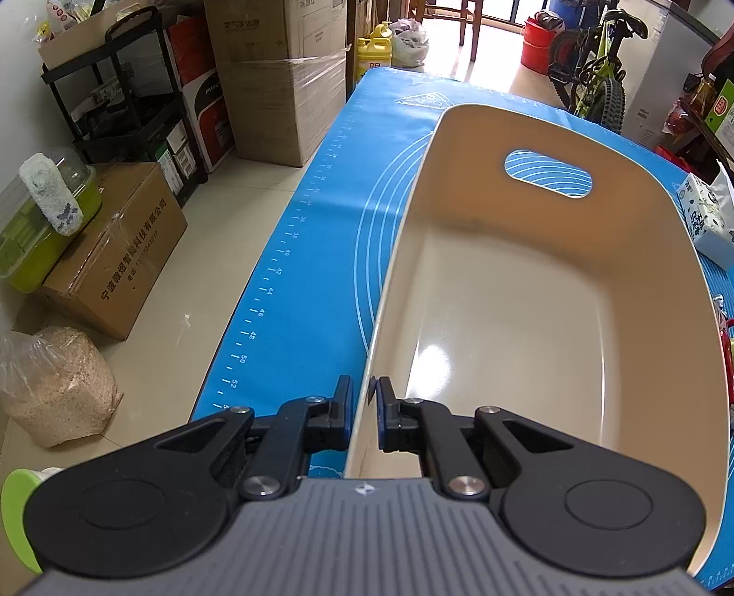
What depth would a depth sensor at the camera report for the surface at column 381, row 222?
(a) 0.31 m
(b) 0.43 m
a
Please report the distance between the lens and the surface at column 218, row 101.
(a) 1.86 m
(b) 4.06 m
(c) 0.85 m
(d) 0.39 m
c
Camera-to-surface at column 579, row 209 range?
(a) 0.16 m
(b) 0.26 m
b
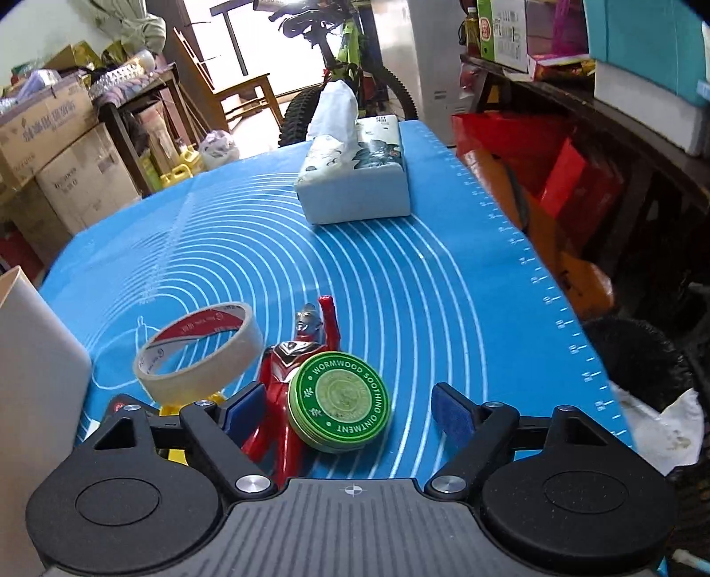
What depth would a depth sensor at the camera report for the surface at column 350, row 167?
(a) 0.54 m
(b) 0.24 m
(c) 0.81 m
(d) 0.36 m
b
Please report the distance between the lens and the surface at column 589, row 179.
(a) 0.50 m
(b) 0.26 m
a
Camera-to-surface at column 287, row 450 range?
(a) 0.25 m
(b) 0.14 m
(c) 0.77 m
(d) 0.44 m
b
